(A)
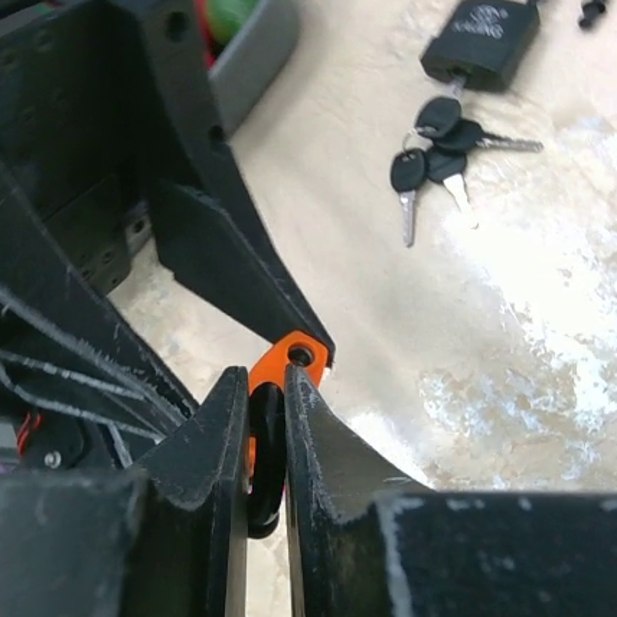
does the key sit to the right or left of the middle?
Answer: Right.
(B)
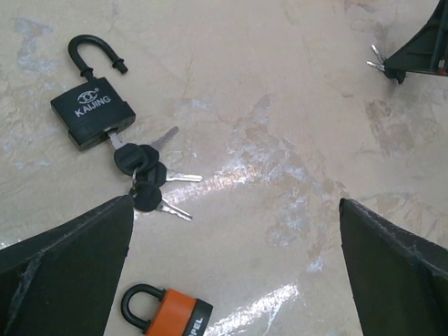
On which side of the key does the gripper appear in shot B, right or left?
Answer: Right.
